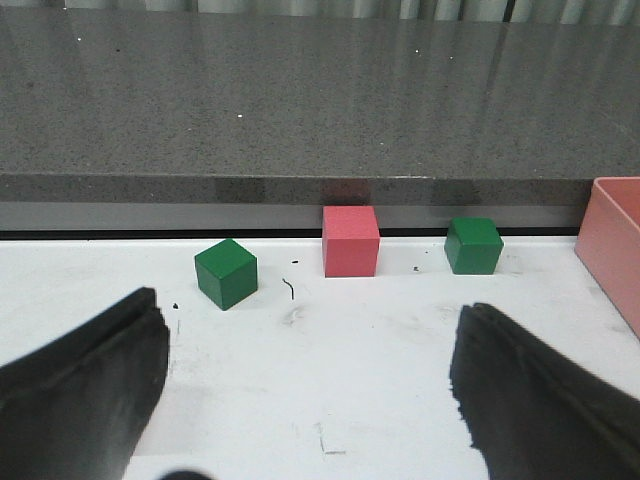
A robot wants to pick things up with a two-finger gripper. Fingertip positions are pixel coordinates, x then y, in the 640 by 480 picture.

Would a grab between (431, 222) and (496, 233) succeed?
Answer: No

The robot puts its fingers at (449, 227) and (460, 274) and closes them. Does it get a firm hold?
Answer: No

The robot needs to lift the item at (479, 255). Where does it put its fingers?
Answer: [[436, 243], [505, 256]]

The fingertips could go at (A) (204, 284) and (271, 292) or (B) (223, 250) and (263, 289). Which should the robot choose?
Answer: B

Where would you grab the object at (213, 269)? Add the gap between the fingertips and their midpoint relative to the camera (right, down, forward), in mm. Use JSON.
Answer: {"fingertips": [[187, 269], [241, 305]], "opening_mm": 85, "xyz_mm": [-116, 75, 530]}

